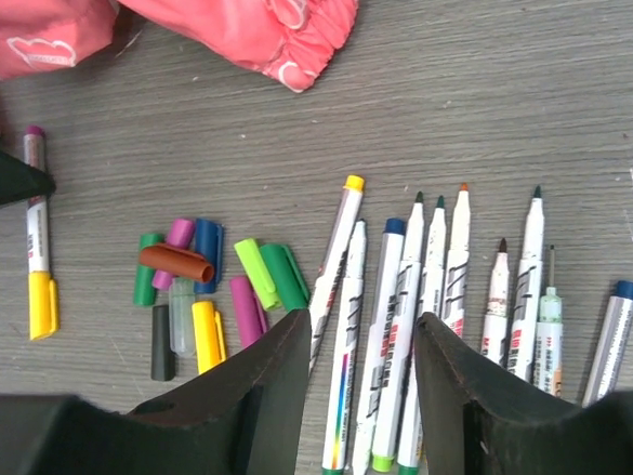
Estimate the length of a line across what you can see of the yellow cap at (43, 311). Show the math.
True span: about 4.1 cm
Endpoints: (43, 272), (43, 338)
Apparent span = 338 - 272 = 66 px
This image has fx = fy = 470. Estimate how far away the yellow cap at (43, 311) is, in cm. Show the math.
Distance = focal length * true span / apparent span = 470 * 4.1 / 66 = 29.2 cm
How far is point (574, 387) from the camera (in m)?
0.21
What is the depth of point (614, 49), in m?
0.22
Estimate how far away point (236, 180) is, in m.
0.27
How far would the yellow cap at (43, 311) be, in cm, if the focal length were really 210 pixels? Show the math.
Distance = focal length * true span / apparent span = 210 * 4.1 / 66 = 13.0 cm
